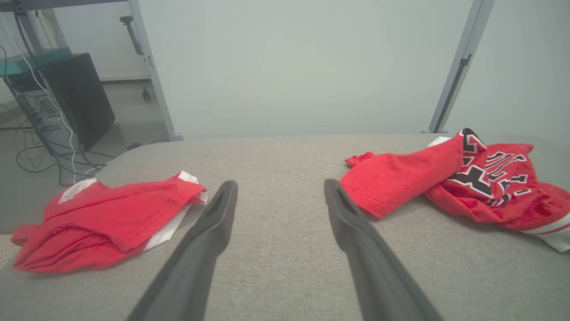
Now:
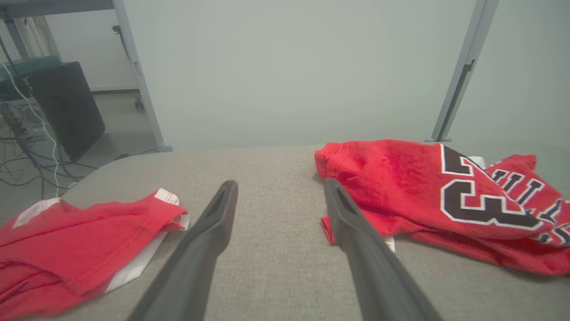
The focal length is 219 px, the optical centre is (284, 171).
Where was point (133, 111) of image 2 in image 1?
[141, 101]
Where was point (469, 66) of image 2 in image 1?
[466, 60]
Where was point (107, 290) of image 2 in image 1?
[145, 249]
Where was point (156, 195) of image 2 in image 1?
[180, 176]
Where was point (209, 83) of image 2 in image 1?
[218, 76]
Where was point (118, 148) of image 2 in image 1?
[128, 137]
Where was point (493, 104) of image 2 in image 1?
[490, 98]
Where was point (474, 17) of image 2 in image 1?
[471, 13]
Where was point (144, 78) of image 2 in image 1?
[156, 71]
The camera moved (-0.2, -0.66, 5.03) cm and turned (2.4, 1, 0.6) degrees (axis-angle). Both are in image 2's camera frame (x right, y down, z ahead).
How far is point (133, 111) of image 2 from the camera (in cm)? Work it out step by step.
Match in image 1: (141, 101)
Lens distortion: small
Without the rotation = (141, 101) rotated by (-2.4, -1, -0.6) degrees = (137, 112)
Disparity in x = 137 − 133 = 4 px, too small to triangulate
Depth ≈ 198.3 cm
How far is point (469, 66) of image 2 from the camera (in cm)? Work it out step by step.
Match in image 1: (466, 60)
Lens distortion: too large to triangulate
Depth ≈ 65.8 cm
